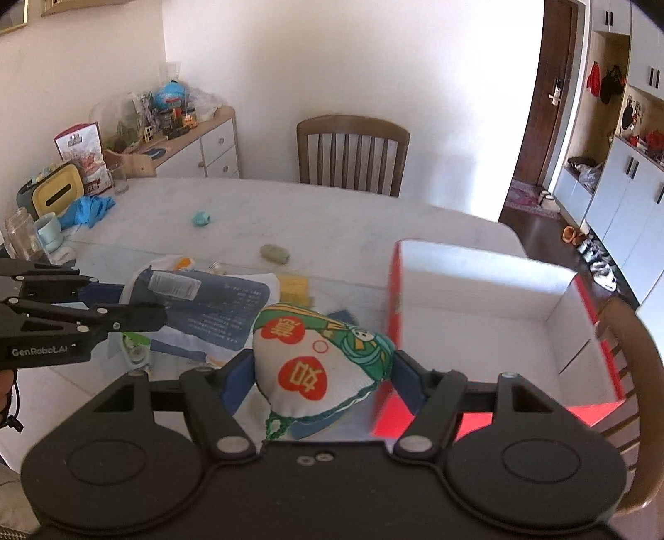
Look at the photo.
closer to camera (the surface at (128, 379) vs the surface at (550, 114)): The surface at (128, 379)
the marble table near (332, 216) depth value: 0.61 m
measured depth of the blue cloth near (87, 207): 0.60 m
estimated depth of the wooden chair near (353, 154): 1.21 m
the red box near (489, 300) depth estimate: 0.40 m
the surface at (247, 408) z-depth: 0.32 m
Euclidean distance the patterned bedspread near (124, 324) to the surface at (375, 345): Can't see any patterned bedspread
